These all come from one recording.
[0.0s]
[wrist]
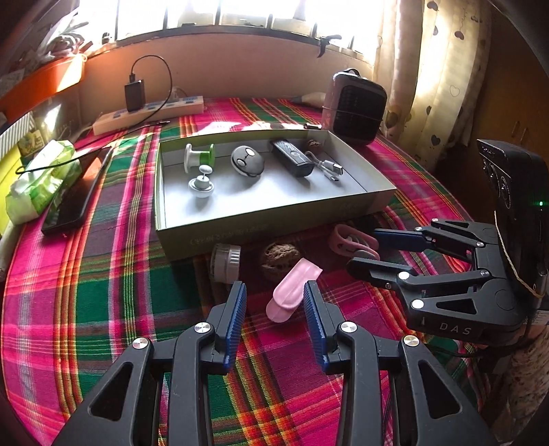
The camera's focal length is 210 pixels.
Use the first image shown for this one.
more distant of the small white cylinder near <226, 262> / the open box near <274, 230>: the open box
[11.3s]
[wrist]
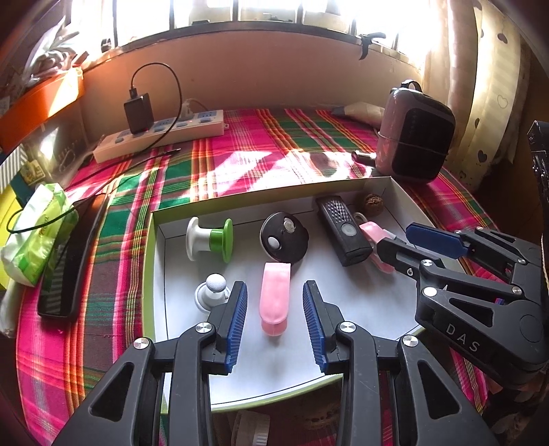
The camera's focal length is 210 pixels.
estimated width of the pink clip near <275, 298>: 0.7 inches
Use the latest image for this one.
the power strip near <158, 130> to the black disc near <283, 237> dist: 11.5 inches
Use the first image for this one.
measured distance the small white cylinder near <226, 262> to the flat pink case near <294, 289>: 1.8 inches
